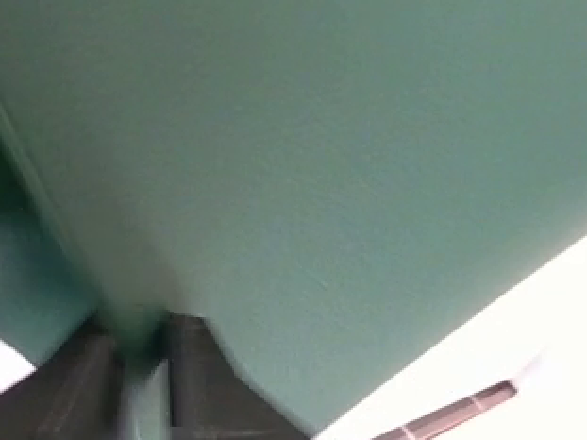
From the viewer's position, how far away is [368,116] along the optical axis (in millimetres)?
157

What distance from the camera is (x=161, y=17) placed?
11.8cm

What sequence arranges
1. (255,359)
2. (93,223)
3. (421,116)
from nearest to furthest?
1. (93,223)
2. (421,116)
3. (255,359)

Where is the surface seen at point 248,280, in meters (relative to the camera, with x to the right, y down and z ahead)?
(-0.010, 0.014, 0.167)

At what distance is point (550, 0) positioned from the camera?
16.8cm

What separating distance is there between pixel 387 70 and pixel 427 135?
0.078 feet

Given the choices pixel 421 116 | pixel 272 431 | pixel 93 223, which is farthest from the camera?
pixel 421 116

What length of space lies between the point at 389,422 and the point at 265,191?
0.399 metres

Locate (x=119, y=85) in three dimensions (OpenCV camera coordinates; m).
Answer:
(-0.029, -0.022, 0.121)

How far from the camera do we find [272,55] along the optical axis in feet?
0.442

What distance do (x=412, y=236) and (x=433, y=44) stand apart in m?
0.053

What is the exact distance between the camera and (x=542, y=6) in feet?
0.547

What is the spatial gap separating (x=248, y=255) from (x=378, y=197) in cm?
3.4

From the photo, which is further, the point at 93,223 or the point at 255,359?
the point at 255,359

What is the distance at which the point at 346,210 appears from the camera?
0.171 meters

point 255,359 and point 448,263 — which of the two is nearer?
point 255,359

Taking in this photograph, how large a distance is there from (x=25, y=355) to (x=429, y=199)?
4.04 inches

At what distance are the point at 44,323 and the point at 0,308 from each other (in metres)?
0.011

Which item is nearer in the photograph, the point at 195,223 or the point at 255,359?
the point at 195,223

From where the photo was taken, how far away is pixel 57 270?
5.68 inches

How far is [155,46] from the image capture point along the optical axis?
0.396 ft

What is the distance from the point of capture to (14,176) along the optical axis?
0.410ft

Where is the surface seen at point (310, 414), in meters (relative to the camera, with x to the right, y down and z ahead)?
(0.005, 0.058, 0.221)
